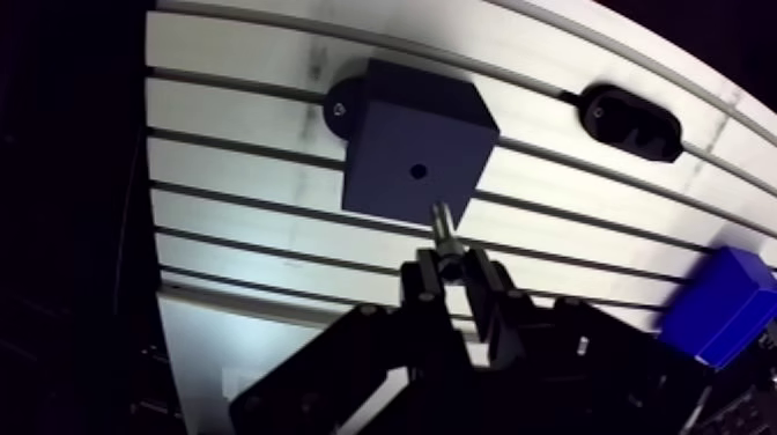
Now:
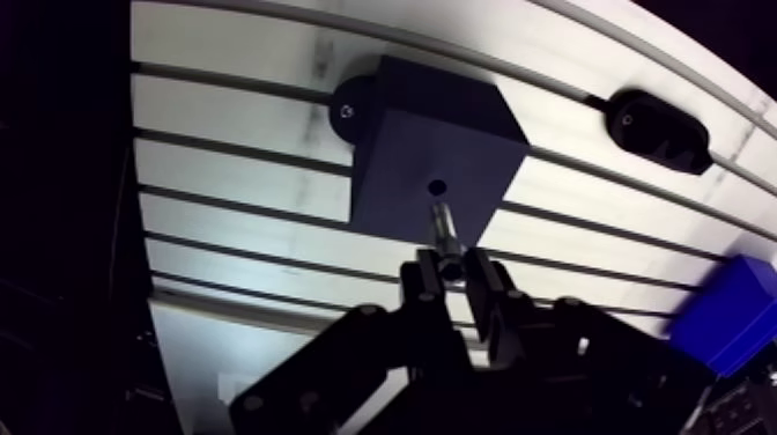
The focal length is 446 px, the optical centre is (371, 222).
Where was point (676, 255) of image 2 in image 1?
[660, 246]
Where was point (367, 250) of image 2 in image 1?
[361, 242]
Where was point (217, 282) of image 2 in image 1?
[222, 275]
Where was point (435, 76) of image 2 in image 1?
[417, 76]
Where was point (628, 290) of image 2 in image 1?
[615, 282]
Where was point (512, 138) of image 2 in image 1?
[481, 124]
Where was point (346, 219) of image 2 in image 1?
[339, 209]
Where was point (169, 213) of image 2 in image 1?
[178, 208]
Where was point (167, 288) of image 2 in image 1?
[173, 282]
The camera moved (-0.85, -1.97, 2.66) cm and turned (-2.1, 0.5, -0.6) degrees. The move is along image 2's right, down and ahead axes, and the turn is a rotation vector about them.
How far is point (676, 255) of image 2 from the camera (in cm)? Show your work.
Same point in image 1: (660, 246)
Lens distortion: too large to triangulate
Estimated depth ~ 36.8 cm
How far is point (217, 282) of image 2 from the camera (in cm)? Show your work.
Same point in image 1: (222, 275)
Lens distortion: too large to triangulate
Estimated depth ~ 37.7 cm
